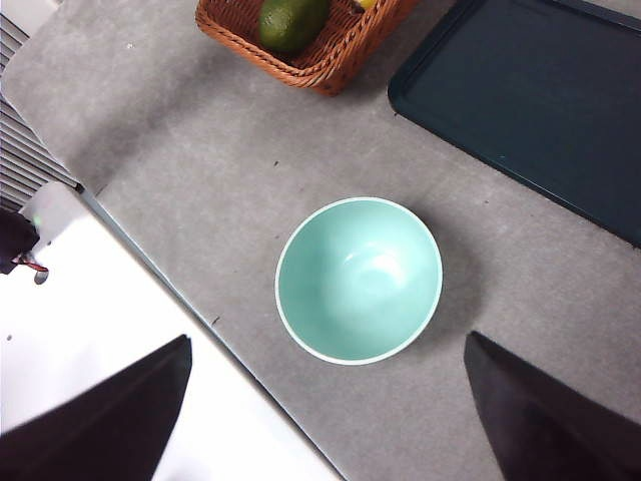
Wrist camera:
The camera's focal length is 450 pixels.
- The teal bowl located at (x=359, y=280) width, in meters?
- 0.12 m.
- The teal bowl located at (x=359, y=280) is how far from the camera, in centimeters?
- 36 cm.
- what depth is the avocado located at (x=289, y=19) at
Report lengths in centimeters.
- 42 cm.
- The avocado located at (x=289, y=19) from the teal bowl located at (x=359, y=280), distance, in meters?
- 0.25 m.
